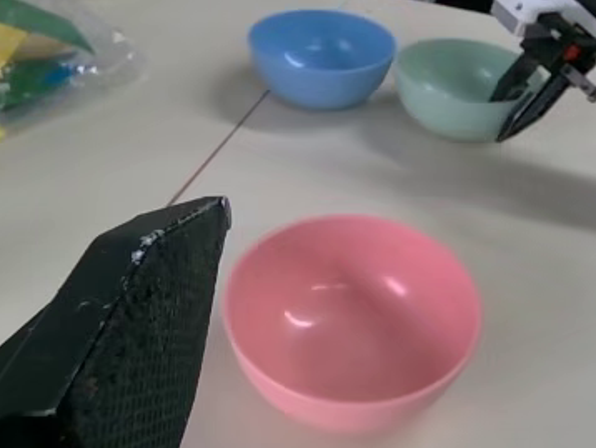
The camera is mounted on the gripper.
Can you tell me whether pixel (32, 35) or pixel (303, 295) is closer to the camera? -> Pixel (303, 295)
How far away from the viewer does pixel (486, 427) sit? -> 31.8 centimeters
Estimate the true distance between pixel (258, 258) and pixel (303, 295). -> 3.7 centimeters
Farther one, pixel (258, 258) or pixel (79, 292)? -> Pixel (258, 258)
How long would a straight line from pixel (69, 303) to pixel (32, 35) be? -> 48.4 centimeters
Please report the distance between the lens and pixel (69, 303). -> 7.0 centimeters
